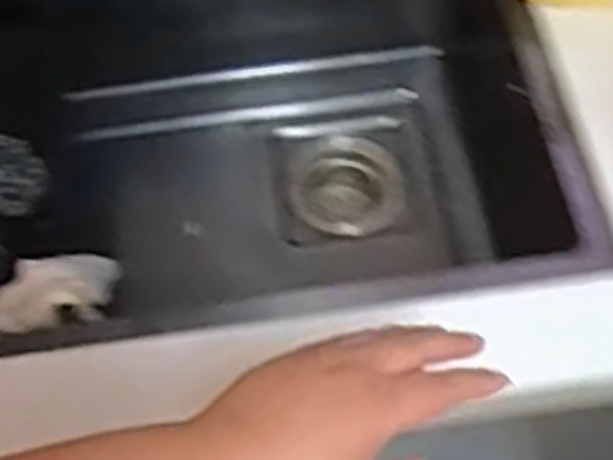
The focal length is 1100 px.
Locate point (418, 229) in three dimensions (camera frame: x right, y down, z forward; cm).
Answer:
(10.0, -0.2, 99.1)

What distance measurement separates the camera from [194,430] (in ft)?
1.534

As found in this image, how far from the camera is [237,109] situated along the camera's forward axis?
105.7 centimetres

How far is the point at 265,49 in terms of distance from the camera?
1.047 metres

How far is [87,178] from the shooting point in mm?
1045

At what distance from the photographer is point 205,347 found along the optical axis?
0.714 metres

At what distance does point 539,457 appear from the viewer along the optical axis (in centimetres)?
143.7

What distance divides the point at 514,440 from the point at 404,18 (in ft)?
2.118

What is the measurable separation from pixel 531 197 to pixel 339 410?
0.544m

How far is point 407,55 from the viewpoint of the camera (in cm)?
105.8

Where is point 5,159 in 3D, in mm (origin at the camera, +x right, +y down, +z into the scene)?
(-249, -58, 896)

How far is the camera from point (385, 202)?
3.333ft

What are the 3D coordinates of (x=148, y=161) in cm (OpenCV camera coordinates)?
(-15.2, -6.6, 104.8)

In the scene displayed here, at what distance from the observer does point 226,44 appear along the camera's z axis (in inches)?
40.70

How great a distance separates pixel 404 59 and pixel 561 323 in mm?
411

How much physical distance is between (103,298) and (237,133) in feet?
0.997
